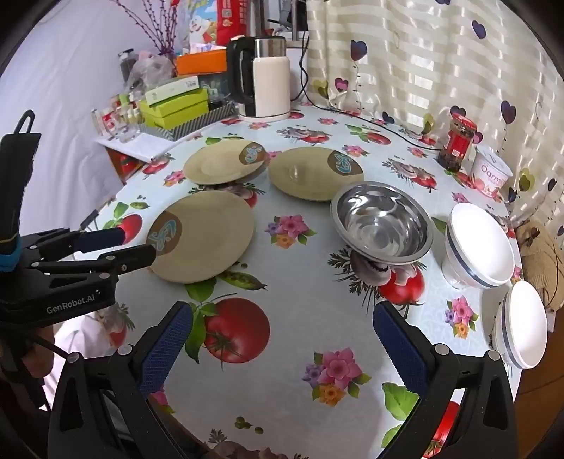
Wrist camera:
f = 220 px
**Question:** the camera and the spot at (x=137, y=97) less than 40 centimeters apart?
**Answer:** No.

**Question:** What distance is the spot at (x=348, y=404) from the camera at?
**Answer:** Depth: 14.4 centimeters.

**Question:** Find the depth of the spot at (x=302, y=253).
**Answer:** Estimated at 24.6 centimeters.

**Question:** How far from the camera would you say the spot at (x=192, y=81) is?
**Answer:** 42.2 centimeters from the camera.

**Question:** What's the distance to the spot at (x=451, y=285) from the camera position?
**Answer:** 20.6 centimeters, roughly.

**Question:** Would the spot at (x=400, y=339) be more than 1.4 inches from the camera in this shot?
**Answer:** Yes.

